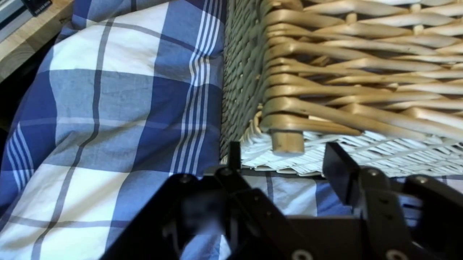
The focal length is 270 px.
[request] What does the short wooden stub located at (288, 142) measure across, in mm?
[reply] 17mm
[request] Can you measure the short wooden stub located at (288, 142) to the woven lid located at (362, 69), in mm?
[reply] 65mm
